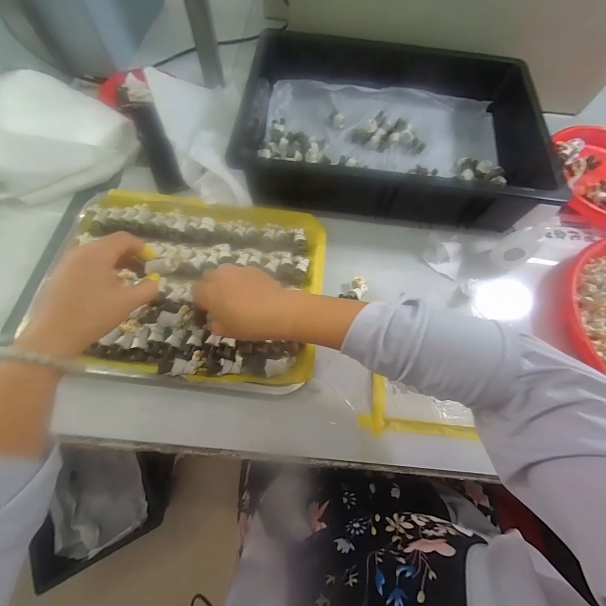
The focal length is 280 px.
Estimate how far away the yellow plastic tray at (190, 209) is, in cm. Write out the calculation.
Opposite edges: (95, 201), (324, 228)
Actual size ≈ 29.9 cm
Size in pixels = √((324 - 95)² + (228 - 201)²) = 231 px
Distance = focal length × actual size / size in pixels = 280 × 29.9 / 231 = 36.2 cm
